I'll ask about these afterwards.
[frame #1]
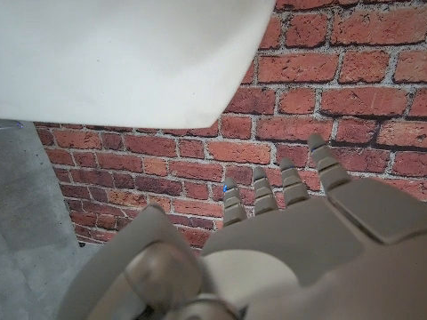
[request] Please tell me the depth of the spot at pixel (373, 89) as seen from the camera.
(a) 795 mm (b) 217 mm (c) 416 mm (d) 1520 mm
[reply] (c)
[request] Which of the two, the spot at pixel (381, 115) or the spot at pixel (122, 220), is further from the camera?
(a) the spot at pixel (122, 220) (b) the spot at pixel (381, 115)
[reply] (a)
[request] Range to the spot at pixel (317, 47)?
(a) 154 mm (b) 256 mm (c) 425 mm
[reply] (c)
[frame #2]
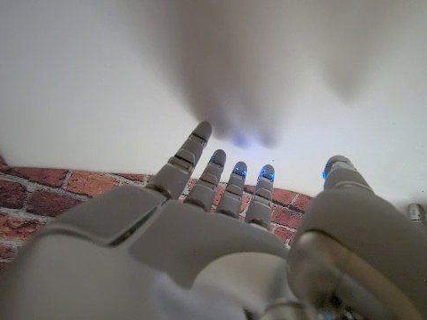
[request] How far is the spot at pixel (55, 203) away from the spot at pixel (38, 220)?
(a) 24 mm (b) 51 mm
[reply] (b)
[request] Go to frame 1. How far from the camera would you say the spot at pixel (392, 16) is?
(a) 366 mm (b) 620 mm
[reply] (a)
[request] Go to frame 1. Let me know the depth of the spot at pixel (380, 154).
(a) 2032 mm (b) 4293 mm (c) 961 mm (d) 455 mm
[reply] (d)
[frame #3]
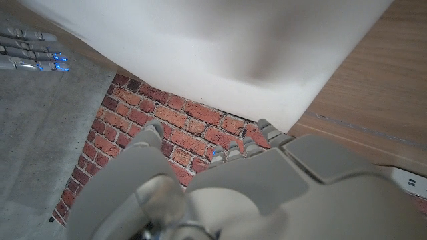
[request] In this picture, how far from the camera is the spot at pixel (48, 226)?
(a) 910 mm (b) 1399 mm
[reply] (a)
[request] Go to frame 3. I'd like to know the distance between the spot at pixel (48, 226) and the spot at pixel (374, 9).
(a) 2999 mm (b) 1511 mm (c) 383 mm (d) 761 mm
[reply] (b)
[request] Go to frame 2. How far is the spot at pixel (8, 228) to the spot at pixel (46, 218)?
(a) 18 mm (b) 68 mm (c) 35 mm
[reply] (b)
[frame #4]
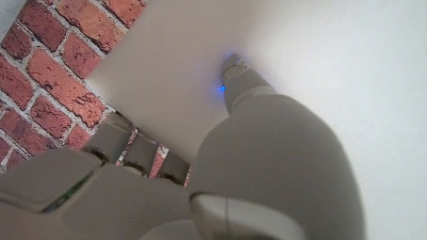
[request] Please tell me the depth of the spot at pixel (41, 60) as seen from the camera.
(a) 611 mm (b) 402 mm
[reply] (b)
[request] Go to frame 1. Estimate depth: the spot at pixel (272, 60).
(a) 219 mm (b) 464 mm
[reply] (b)
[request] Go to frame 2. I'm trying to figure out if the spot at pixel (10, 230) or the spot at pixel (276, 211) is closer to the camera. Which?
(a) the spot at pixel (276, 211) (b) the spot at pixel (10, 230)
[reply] (b)
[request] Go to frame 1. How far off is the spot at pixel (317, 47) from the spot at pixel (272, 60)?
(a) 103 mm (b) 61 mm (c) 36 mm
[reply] (a)
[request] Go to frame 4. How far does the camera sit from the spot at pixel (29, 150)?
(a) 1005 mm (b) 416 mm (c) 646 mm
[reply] (b)
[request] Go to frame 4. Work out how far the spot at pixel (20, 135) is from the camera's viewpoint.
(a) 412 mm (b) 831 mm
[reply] (a)
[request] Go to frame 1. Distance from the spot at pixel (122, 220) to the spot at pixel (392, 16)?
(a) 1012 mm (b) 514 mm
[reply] (a)
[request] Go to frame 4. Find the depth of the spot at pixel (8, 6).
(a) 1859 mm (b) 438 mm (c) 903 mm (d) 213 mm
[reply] (b)
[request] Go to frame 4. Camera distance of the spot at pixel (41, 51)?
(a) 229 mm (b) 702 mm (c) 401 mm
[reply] (c)
